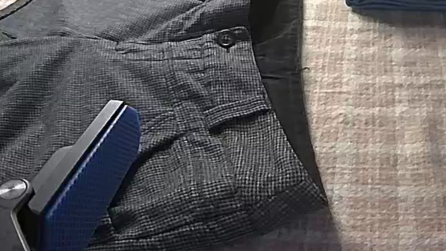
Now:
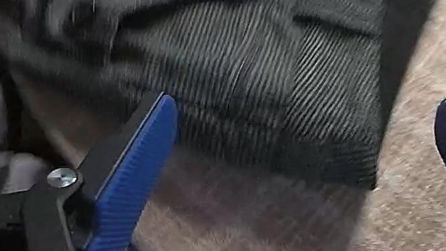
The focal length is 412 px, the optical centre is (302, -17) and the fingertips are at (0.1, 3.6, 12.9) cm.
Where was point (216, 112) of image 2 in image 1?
[199, 221]
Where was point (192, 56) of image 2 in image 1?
[163, 197]
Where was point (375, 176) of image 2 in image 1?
[326, 196]
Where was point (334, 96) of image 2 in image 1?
[264, 164]
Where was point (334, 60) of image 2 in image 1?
[251, 142]
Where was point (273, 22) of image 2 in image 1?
[198, 142]
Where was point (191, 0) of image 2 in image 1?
[138, 163]
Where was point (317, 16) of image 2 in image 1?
[223, 120]
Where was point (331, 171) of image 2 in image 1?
[291, 211]
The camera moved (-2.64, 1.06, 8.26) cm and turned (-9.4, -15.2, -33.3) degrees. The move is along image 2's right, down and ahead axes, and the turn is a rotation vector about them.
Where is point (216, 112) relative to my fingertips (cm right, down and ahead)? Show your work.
Match in image 1: (199, 221)
Lens distortion: too large to triangulate
Estimated depth: about 18.5 cm
Right of the camera: about -4.1 cm
Down from the camera: about 6.1 cm
From the fingertips = (right, down, depth) - fingertips = (-4.1, 6.1, 18.5) - (0.1, 3.6, 12.9) = (-4.2, 2.5, 5.6) cm
Would closing now pinch that exact spot? no
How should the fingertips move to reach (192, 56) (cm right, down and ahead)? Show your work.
Match in image 1: (163, 197)
Lens distortion: too large to triangulate
Estimated depth: about 20.6 cm
Right of the camera: about -5.7 cm
Down from the camera: about 3.8 cm
From the fingertips = (right, down, depth) - fingertips = (-5.7, 3.8, 20.6) - (0.1, 3.6, 12.9) = (-5.8, 0.2, 7.7) cm
Would closing now pinch that exact spot? no
